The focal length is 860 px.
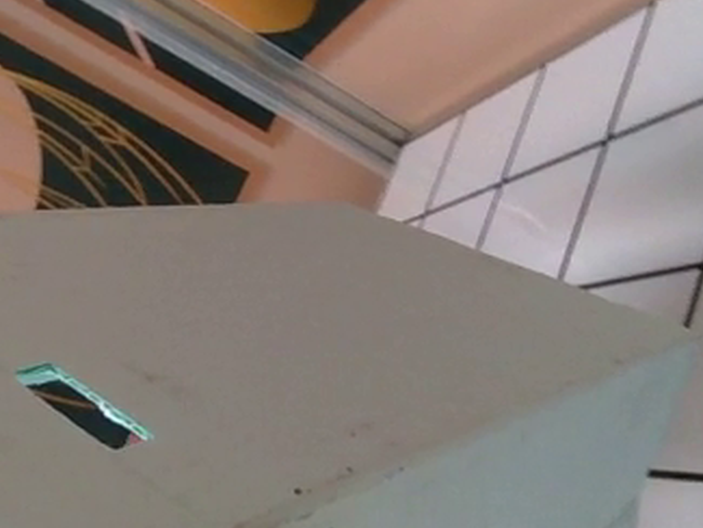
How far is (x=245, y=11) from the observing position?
0.792 m

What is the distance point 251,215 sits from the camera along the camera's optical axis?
0.679ft

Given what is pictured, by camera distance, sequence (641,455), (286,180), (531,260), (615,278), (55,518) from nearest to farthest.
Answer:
(55,518) → (641,455) → (615,278) → (531,260) → (286,180)

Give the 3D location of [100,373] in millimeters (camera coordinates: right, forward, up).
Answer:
(-32, 107, -14)

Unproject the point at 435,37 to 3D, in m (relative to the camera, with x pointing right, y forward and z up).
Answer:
(0.066, 0.733, 0.183)

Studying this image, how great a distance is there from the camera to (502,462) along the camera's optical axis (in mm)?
126

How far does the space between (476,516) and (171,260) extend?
0.073 m

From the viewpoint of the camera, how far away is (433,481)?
0.110 meters

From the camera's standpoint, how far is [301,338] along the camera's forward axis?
0.448ft

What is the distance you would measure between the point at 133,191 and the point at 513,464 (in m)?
0.698

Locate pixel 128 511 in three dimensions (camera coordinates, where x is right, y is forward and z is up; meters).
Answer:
(-0.022, 0.080, -0.024)

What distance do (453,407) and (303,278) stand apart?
0.177 ft

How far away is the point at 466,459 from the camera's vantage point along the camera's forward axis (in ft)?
0.380

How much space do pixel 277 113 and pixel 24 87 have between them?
9.47 inches

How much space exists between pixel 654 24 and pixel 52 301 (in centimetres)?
49.7

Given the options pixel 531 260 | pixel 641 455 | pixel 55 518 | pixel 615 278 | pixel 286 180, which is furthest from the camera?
pixel 286 180

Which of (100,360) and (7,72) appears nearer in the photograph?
(100,360)

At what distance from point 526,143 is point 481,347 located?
483 millimetres

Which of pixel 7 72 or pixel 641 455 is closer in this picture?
pixel 641 455

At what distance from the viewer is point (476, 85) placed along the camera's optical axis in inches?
29.41

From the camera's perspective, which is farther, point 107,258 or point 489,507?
point 107,258

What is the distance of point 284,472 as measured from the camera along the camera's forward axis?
0.095 meters

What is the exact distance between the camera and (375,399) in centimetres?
12.0
